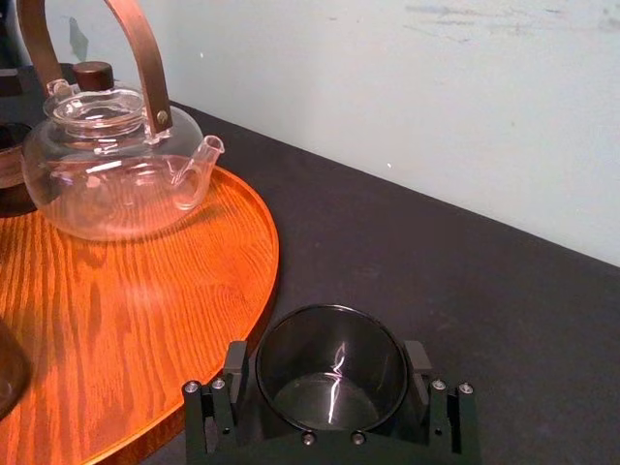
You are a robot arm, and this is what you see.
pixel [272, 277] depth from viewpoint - 27 cm
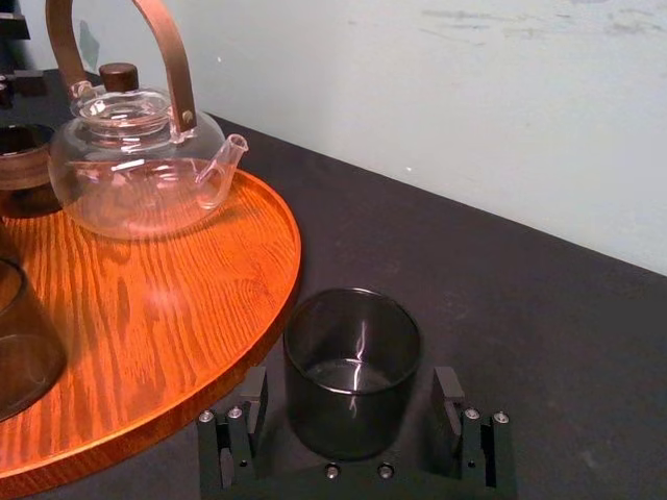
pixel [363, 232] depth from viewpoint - 37 cm
